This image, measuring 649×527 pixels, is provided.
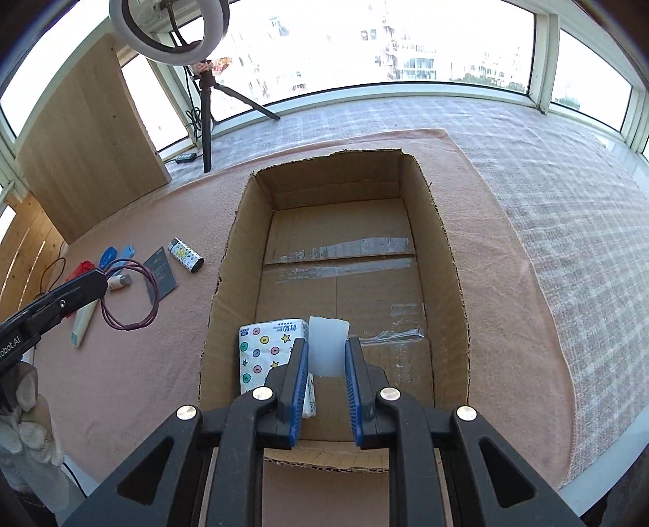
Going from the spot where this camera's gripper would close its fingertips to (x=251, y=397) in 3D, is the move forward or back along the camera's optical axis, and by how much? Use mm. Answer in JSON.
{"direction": "back", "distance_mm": 53}

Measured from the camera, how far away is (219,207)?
1.092ft

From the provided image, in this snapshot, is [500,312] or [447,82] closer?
[500,312]

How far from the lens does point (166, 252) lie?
31.6 cm

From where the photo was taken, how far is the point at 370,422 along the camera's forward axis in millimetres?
70

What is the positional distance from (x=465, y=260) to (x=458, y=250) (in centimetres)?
1.2

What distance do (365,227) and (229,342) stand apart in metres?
0.171

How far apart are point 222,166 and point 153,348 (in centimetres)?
33.5

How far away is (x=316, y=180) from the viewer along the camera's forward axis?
255 millimetres

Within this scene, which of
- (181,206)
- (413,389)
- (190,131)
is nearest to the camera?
(413,389)

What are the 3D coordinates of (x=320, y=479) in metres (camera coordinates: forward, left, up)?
(0.155, 0.004, -0.159)

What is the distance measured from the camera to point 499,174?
0.880 feet

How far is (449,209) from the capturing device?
0.825 ft

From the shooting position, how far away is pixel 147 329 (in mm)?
257

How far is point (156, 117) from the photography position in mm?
403

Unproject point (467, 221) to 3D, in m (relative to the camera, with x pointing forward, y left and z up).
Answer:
(0.239, -0.156, 0.066)

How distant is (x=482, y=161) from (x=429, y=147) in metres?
0.086

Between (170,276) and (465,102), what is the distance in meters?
0.666

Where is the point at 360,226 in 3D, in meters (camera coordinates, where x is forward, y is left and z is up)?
(0.255, -0.037, 0.058)

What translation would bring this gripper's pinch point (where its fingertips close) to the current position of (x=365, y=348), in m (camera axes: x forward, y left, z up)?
(0.066, -0.031, -0.018)

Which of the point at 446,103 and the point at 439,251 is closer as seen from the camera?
the point at 439,251

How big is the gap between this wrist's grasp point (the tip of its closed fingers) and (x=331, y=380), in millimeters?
74

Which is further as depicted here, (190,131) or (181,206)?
(190,131)

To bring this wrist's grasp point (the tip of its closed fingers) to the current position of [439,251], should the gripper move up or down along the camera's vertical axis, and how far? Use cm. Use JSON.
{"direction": "up", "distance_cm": 5.8}

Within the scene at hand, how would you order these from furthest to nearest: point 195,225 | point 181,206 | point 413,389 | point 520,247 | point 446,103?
point 446,103, point 181,206, point 195,225, point 520,247, point 413,389

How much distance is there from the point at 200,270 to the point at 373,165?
235 millimetres

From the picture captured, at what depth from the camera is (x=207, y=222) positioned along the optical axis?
1.060ft
